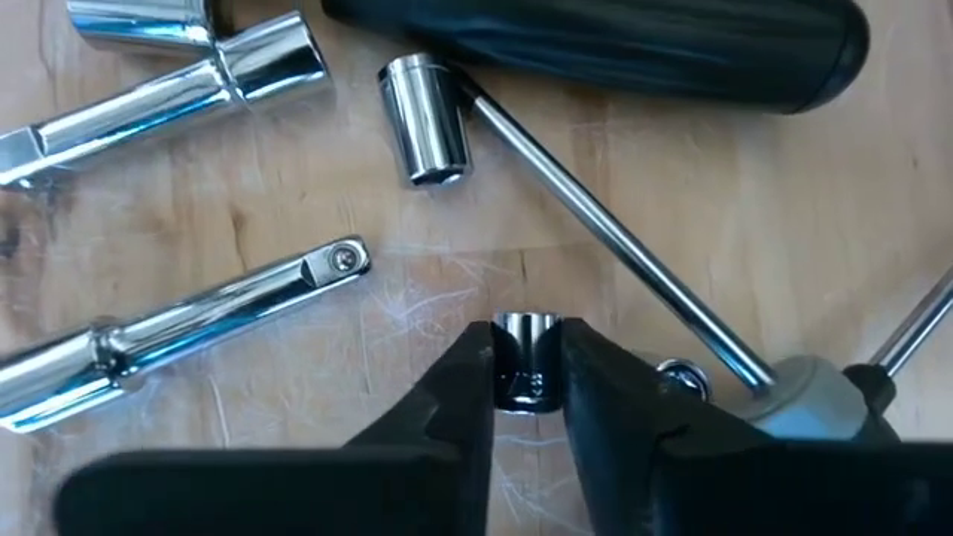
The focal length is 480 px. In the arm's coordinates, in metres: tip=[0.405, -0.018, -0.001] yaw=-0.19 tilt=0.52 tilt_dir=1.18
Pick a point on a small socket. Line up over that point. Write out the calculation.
Small socket: pixel (523, 364)
Going straight down, the gripper lands at: (519, 349)
Error right in the image ≈ -0.002 m
Error up in the image ≈ -0.002 m
Image right, in the arm's axes = (cos(yaw), sin(yaw)) = (cos(-0.19), sin(-0.19)) = (0.982, -0.189)
Image up, in the arm's axes = (-sin(yaw), cos(yaw)) = (0.189, 0.982)
Move = error right × image right + error up × image up = -0.002 × (0.982, -0.189) + (-0.002) × (0.189, 0.982) = (-0.002, -0.002) m
New position = tip + move = (0.405, -0.018) + (-0.002, -0.002) = (0.403, -0.020) m
Length of the move = √((-0.002)² + (-0.002)²) = 0.003 m
Lined up before the move (within 0.02 m)? 0.003 < 0.02, so yes
